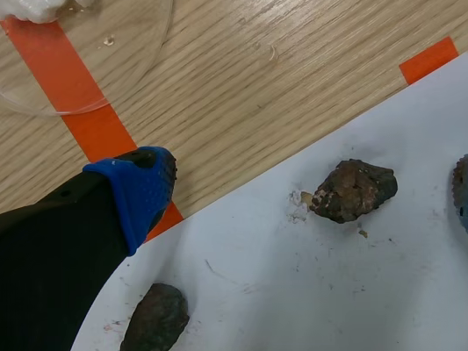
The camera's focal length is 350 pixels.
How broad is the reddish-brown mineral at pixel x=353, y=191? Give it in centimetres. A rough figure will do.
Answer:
2cm
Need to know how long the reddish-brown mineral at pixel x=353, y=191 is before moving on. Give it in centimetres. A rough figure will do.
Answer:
3cm
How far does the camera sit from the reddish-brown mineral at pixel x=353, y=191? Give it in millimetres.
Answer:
108mm
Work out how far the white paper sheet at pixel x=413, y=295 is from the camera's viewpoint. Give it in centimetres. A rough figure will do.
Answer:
13cm
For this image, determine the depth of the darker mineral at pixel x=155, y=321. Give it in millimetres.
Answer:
122mm
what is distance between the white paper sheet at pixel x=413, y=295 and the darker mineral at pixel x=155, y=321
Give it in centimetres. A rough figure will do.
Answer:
9cm
